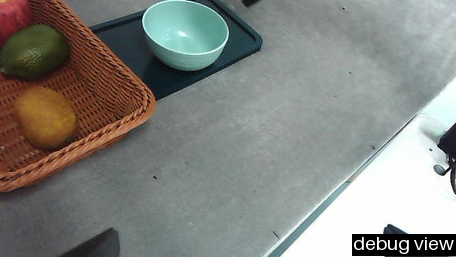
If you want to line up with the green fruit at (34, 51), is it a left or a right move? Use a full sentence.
The green fruit at (34, 51) lies to the gripper's left.
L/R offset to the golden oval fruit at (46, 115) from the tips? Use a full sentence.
To be in line with the golden oval fruit at (46, 115), the fingertips should slide 214 millimetres left.
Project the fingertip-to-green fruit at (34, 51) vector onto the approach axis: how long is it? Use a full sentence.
The approach depth from the fingertips to the green fruit at (34, 51) is about 325 millimetres.
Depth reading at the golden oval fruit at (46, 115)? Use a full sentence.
The depth of the golden oval fruit at (46, 115) is 371 millimetres.
